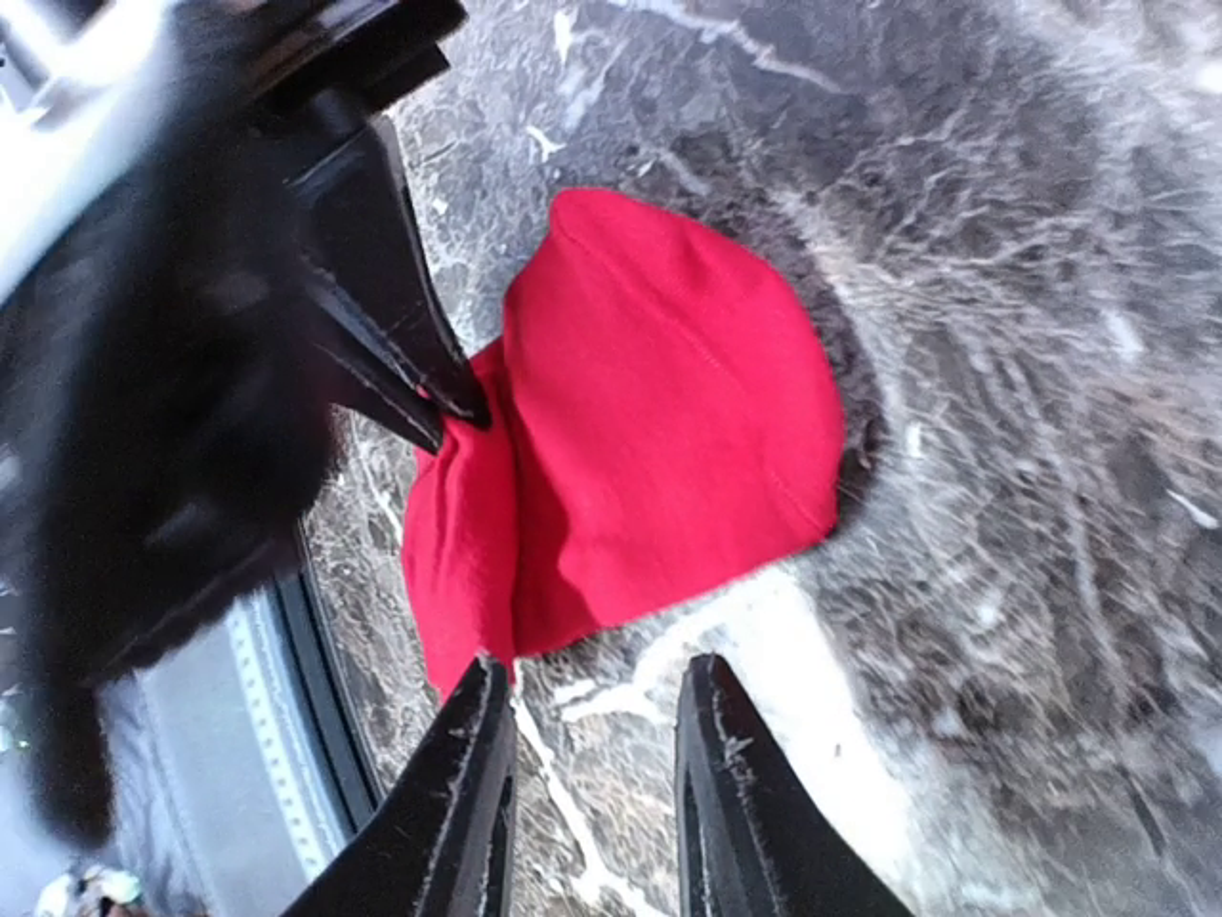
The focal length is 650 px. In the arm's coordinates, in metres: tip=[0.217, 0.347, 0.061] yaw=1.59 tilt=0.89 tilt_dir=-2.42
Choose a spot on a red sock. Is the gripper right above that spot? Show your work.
Red sock: at (659, 457)
Going straight down, the gripper lands at: (769, 621)
Offset right in the image: about -0.022 m
Offset up in the image: about 0.031 m
Image right, in the arm's axes = (cos(yaw), sin(yaw)) = (cos(1.59), sin(1.59)) = (-0.019, 1.000)
Image up, in the arm's axes = (-sin(yaw), cos(yaw)) = (-1.000, -0.019)
Move = offset right * image right + offset up * image up = -0.022 * (-0.019, 1.000) + 0.031 * (-1.000, -0.019) = (-0.031, -0.023) m
Target = tip + move = (0.217, 0.347) + (-0.031, -0.023) = (0.186, 0.324) m
Length of the move = sqrt((-0.031)^2 + (-0.023)^2) = 0.039 m
Lined up (within 0.02 m)? 0.039 >= 0.02, so no
